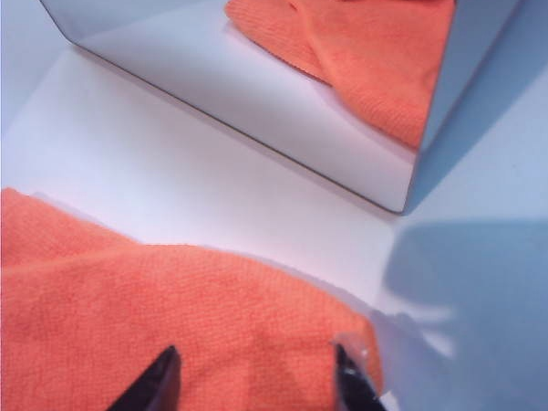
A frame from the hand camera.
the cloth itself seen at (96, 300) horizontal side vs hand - left
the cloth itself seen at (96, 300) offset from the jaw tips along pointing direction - 48mm
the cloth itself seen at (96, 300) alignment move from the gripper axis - left by 67mm; down by 35mm
